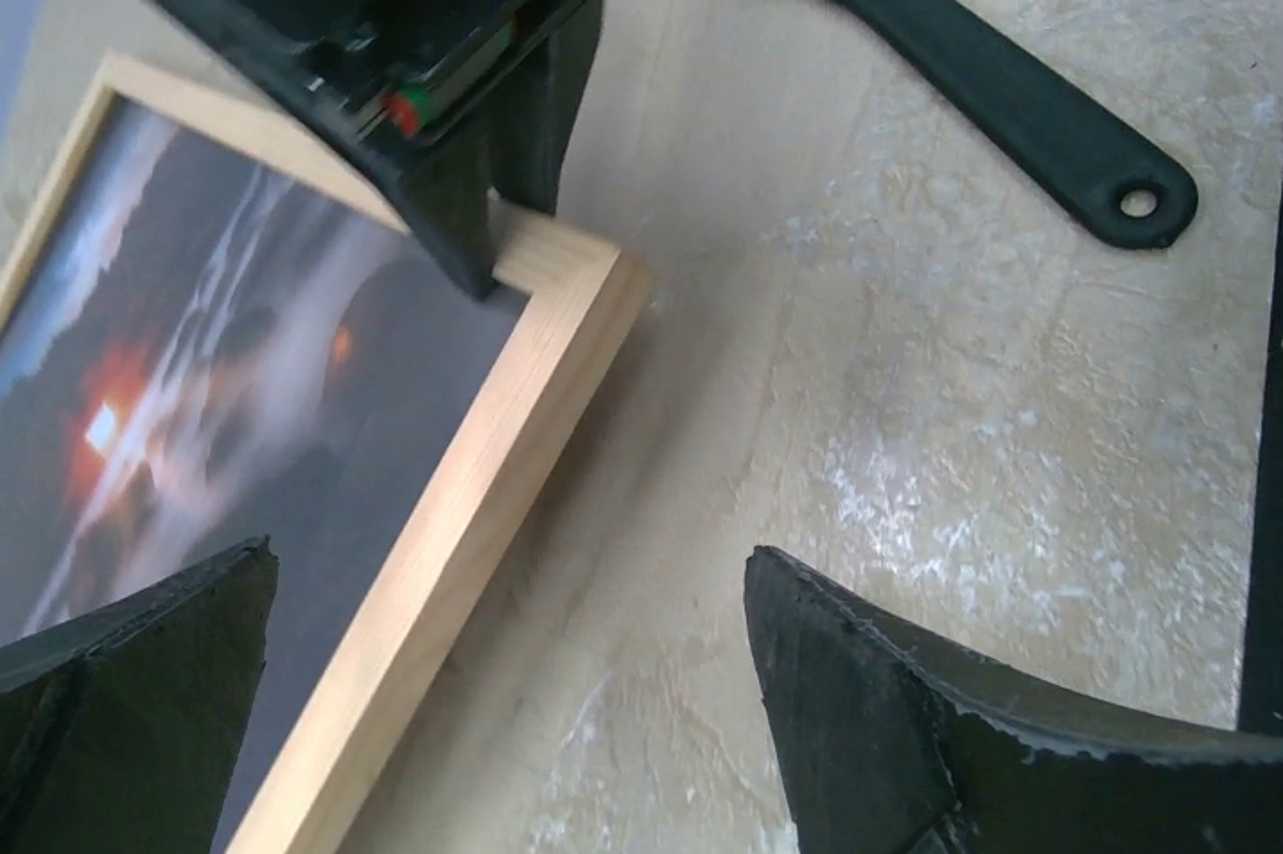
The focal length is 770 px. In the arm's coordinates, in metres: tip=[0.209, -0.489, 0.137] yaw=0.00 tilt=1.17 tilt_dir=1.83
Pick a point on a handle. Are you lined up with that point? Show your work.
Handle: at (1097, 165)
Going straight down, the gripper lands at: (705, 594)
Error right in the image ≈ 0.118 m
Error up in the image ≈ 0.110 m
Image right, in the arm's axes = (cos(yaw), sin(yaw)) = (cos(0.00), sin(0.00)) = (1.000, 0.000)
Image up, in the arm's axes = (-sin(yaw), cos(yaw)) = (0.000, 1.000)
Move = error right × image right + error up × image up = 0.118 × (1.000, 0.000) + 0.110 × (0.000, 1.000) = (0.118, 0.110) m
Goal = tip + move = (0.209, -0.489) + (0.118, 0.110) = (0.327, -0.379) m
Distance to move = √(0.118² + 0.110²) = 0.161 m
Lined up (within 0.02 m)? 0.161 ≥ 0.02, so no
